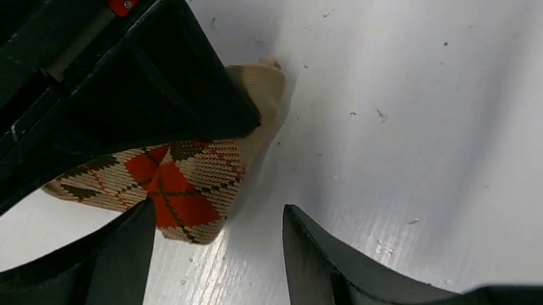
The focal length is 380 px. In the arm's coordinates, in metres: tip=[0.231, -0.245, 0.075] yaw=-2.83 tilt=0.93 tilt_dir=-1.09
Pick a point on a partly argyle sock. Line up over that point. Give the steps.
Partly argyle sock: at (193, 178)
Going straight down, the gripper lands at: (249, 202)
Gap right in the picture: about -0.020 m
Gap up in the picture: about 0.014 m
Picture right, in the arm's axes = (cos(yaw), sin(yaw)) = (cos(-2.83), sin(-2.83)) = (-0.952, -0.307)
Picture up, in the arm's axes = (-sin(yaw), cos(yaw)) = (0.307, -0.952)
Move = gap right * picture right + gap up * picture up = -0.020 * (-0.952, -0.307) + 0.014 * (0.307, -0.952) = (0.023, -0.007) m
Goal = tip + move = (0.231, -0.245) + (0.023, -0.007) = (0.254, -0.252) m
Distance to move = sqrt(0.023^2 + (-0.007)^2) = 0.024 m
Lined up before the move (within 0.02 m)? 0.024 >= 0.02, so no
